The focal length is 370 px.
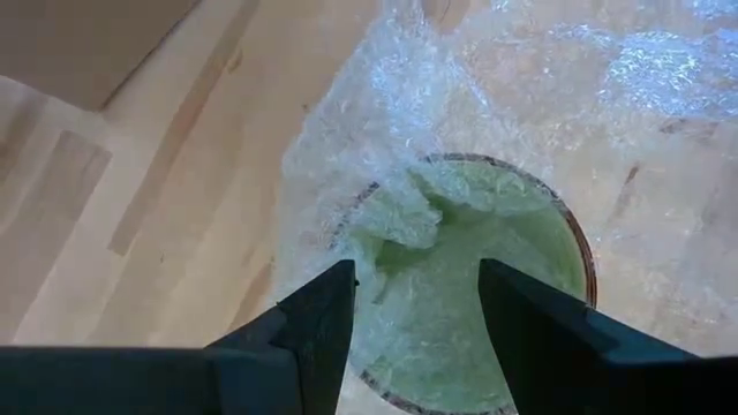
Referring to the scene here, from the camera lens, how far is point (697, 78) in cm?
21.5

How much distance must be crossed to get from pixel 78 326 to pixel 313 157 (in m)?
0.185

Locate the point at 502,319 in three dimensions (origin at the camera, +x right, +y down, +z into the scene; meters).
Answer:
(0.031, 0.026, 0.088)

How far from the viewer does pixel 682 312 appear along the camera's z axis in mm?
201

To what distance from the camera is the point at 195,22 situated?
247 millimetres

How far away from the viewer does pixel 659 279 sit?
0.670ft

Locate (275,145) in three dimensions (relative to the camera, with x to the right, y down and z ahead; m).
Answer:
(-0.061, -0.041, 0.234)

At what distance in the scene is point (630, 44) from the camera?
22.1cm

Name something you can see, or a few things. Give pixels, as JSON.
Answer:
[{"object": "green mug", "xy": [506, 219]}]

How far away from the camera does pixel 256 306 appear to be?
8.90 inches

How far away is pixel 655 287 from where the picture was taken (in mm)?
204

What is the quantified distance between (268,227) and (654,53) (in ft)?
0.832

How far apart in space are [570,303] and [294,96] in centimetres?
20.6

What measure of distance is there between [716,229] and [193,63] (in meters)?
0.329

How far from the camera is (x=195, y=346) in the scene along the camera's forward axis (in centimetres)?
22.7
